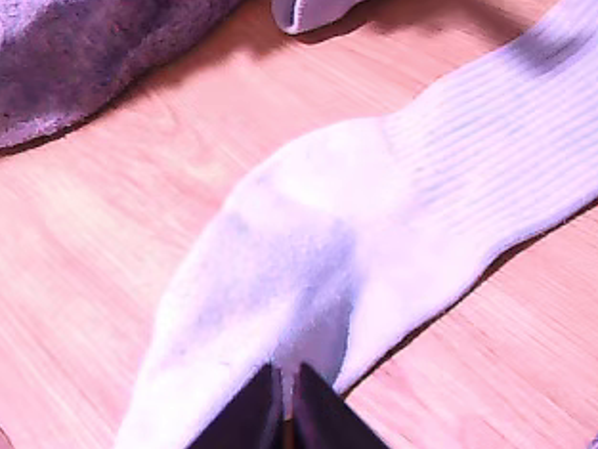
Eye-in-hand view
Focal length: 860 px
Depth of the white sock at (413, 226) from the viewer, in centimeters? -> around 26.9 cm
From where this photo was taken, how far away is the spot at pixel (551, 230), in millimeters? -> around 261 mm
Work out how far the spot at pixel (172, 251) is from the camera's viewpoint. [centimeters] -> around 29.6 cm
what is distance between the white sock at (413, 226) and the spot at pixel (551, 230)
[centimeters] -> around 4.0 cm
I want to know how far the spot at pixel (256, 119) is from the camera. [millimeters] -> around 315 mm
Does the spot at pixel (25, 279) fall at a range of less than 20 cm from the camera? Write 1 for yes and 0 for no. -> 0
